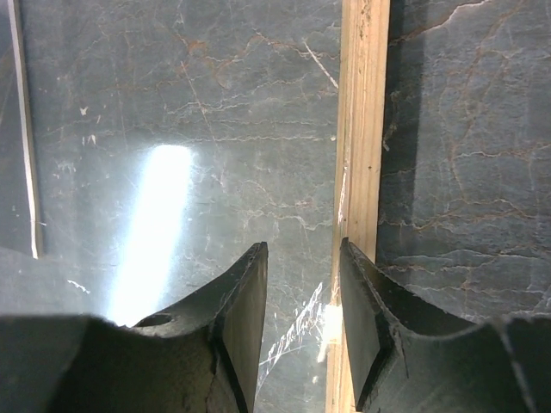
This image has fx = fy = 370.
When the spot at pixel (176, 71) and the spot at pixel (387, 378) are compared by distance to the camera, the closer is the spot at pixel (387, 378).
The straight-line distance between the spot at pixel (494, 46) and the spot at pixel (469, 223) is 2.6 inches.
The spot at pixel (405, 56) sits 5.9 inches from the camera.
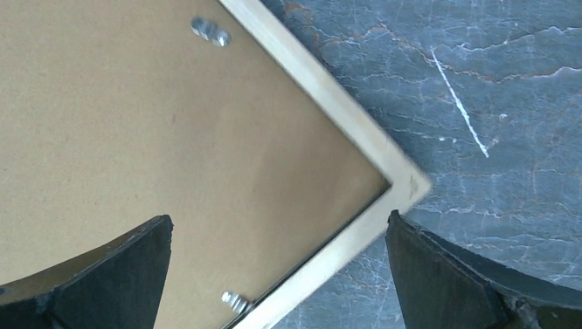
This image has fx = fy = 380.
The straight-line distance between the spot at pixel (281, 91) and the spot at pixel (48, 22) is 5.6 inches.
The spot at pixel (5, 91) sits 8.8 inches from the camera.
